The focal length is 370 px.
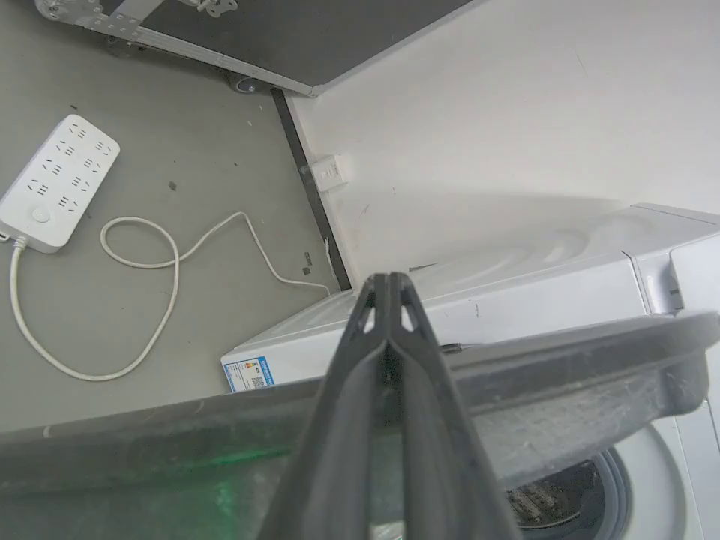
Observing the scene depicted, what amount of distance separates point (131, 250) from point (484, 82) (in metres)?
0.950

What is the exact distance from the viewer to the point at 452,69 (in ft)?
3.336

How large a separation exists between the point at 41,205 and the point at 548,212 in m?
1.057

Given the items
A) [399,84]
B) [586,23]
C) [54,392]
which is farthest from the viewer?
[399,84]

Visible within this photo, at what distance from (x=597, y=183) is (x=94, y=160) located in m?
1.096

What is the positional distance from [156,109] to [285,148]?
430mm

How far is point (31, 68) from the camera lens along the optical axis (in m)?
0.637

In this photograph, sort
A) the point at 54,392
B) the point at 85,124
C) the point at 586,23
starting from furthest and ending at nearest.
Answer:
the point at 586,23 > the point at 85,124 > the point at 54,392

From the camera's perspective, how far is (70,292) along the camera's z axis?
60.2cm

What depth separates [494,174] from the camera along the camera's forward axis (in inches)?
39.29

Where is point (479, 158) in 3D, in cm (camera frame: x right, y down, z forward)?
(34.0, -31.8, 101.3)

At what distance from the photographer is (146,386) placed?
2.144 feet

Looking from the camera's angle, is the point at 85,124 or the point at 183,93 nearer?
the point at 85,124

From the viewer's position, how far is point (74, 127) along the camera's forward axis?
651 mm

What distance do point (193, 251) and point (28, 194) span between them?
29.0 cm

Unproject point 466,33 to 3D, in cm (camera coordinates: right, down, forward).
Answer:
(29.7, -67.0, 98.4)

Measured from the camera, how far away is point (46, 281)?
0.580m

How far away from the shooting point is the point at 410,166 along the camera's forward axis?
111.1 cm

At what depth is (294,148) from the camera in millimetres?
1248

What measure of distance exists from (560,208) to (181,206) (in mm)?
926

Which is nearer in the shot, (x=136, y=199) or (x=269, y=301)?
(x=136, y=199)

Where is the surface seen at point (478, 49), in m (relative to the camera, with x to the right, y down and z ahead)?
(0.329, -0.618, 0.977)
